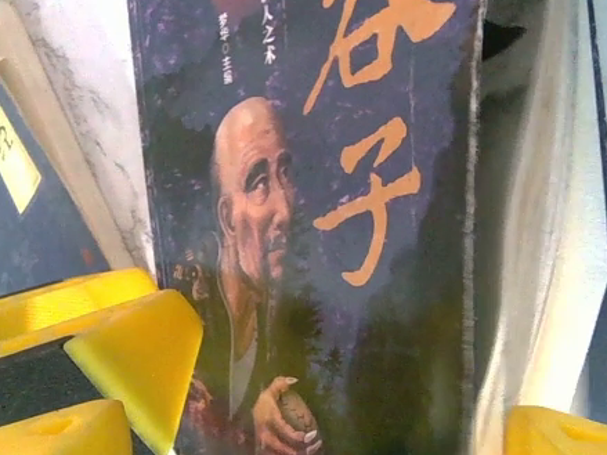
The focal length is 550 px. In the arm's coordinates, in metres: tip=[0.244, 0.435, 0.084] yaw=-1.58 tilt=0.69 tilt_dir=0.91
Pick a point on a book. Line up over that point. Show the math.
Book: at (6, 230)
Where the gripper would land: (454, 344)
Gap right in the image ≈ -0.200 m
Gap up in the image ≈ 0.026 m
Image right, in the arm's axes = (cos(yaw), sin(yaw)) = (cos(-1.58), sin(-1.58)) = (-0.009, -1.000)
Image up, in the arm's axes = (-sin(yaw), cos(yaw)) = (1.000, -0.009)
Move = gap right * image right + gap up * image up = -0.200 * (-0.009, -1.000) + 0.026 * (1.000, -0.009) = (0.028, 0.200) m
Target = tip + move = (0.244, 0.435) + (0.028, 0.200) = (0.272, 0.635) m
Length of the move = sqrt(0.028^2 + 0.200^2) = 0.202 m
Lined up before moving (within 0.02 m)? 0.202 >= 0.02, so no
